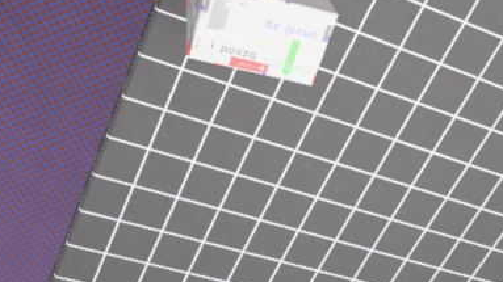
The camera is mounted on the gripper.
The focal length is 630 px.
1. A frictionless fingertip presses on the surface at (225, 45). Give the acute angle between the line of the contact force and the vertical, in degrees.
0
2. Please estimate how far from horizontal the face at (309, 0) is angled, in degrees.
90
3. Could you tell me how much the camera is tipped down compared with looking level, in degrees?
58
